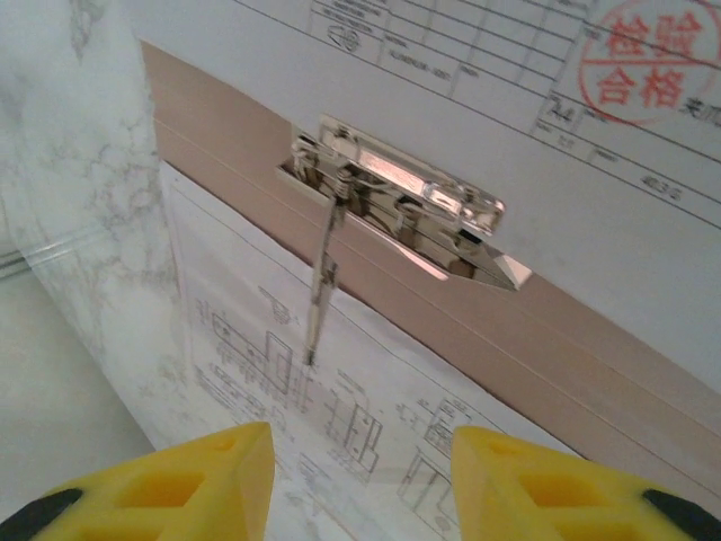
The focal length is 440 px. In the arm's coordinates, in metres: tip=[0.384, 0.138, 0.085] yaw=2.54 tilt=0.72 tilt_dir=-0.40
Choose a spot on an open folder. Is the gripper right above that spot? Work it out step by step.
Open folder: pixel (484, 331)
Where the gripper would land: (513, 297)
Error right in the picture ≈ -0.007 m
Error up in the picture ≈ -0.018 m
Picture right, in the arm's axes = (cos(yaw), sin(yaw)) = (cos(2.54), sin(2.54)) = (-0.824, 0.566)
Picture up, in the arm's axes = (-sin(yaw), cos(yaw)) = (-0.566, -0.824)
Move = error right × picture right + error up × picture up = -0.007 × (-0.824, 0.566) + (-0.018) × (-0.566, -0.824) = (0.016, 0.011) m
Target = tip + move = (0.384, 0.138) + (0.016, 0.011) = (0.400, 0.149) m
Length of the move = √(0.016² + 0.011²) = 0.019 m
Lined up (within 0.02 m)? 0.019 < 0.02, so yes
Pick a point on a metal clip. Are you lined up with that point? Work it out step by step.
Metal clip: pixel (394, 203)
Where the gripper would land: (513, 297)
Error right in the picture ≈ -0.046 m
Error up in the picture ≈ 0.019 m
Picture right, in the arm's axes = (cos(yaw), sin(yaw)) = (cos(2.54), sin(2.54)) = (-0.824, 0.566)
Picture up, in the arm's axes = (-sin(yaw), cos(yaw)) = (-0.566, -0.824)
Move = error right × picture right + error up × picture up = -0.046 × (-0.824, 0.566) + 0.019 × (-0.566, -0.824) = (0.027, -0.042) m
Target = tip + move = (0.384, 0.138) + (0.027, -0.042) = (0.411, 0.096) m
Length of the move = √(0.027² + (-0.042)²) = 0.050 m
Lined up (within 0.02 m)? 0.050 ≥ 0.02, so no
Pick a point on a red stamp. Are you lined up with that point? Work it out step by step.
Red stamp: pixel (648, 58)
Where the gripper would land: (513, 297)
Error right in the picture ≈ 0.018 m
Error up in the picture ≈ 0.069 m
Picture right, in the arm's axes = (cos(yaw), sin(yaw)) = (cos(2.54), sin(2.54)) = (-0.824, 0.566)
Picture up, in the arm's axes = (-sin(yaw), cos(yaw)) = (-0.566, -0.824)
Move = error right × picture right + error up × picture up = 0.018 × (-0.824, 0.566) + 0.069 × (-0.566, -0.824) = (-0.054, -0.047) m
Target = tip + move = (0.384, 0.138) + (-0.054, -0.047) = (0.330, 0.091) m
Length of the move = √((-0.054)² + (-0.047)²) = 0.072 m
Lined up (within 0.02 m)? 0.072 ≥ 0.02, so no
